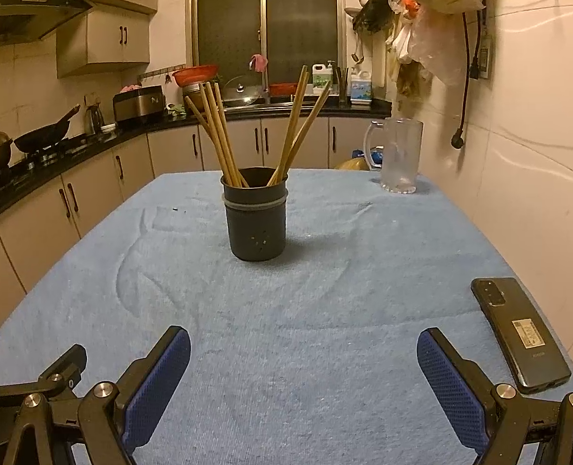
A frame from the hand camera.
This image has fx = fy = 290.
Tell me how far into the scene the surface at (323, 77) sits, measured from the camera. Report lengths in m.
1.816 m or so.
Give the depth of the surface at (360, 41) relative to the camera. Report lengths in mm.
1609 mm.
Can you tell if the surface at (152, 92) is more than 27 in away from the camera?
Yes
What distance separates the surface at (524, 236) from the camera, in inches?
Looks like 16.7 in.
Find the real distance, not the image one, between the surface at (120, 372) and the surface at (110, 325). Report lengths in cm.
~7.1 cm
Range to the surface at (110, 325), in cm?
Estimated at 26.2 cm.
